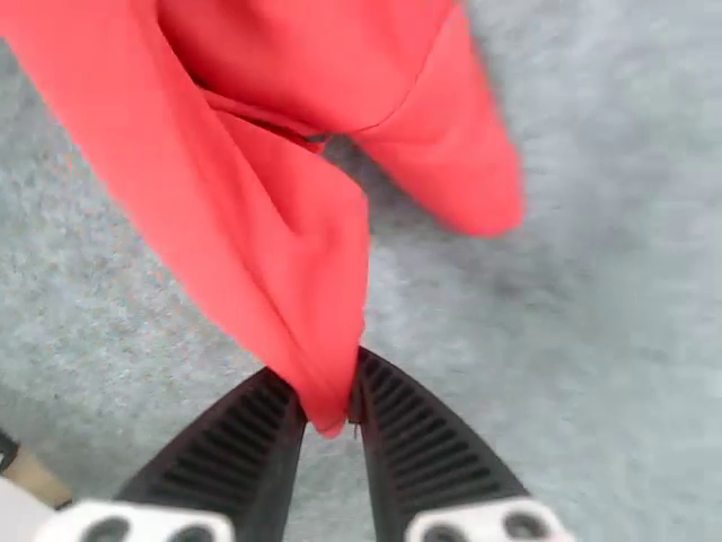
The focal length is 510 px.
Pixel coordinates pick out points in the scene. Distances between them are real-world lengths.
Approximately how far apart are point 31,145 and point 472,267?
0.201 meters

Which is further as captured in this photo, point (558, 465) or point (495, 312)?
point (558, 465)

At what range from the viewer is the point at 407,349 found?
0.861 feet

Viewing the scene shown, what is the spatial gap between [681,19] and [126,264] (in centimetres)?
26.9

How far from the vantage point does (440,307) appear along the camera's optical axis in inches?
10.11

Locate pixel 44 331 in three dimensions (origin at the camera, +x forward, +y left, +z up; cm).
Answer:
(23.4, 15.0, -2.7)

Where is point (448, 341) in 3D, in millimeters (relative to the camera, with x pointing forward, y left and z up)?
(264, -40, -36)

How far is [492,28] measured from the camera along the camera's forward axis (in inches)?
8.46

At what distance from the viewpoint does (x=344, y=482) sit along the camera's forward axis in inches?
11.17

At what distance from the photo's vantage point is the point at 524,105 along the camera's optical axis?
0.228 metres

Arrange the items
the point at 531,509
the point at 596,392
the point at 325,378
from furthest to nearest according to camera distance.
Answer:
the point at 596,392 → the point at 325,378 → the point at 531,509

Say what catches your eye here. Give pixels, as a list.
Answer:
- red shirt (283,203)

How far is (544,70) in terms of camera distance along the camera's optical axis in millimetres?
223

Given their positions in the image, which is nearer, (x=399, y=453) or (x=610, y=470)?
(x=399, y=453)

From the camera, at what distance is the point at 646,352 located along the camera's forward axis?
0.282 m

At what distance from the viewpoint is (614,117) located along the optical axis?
235 mm

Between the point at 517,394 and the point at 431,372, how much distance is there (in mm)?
52

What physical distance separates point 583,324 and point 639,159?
87mm
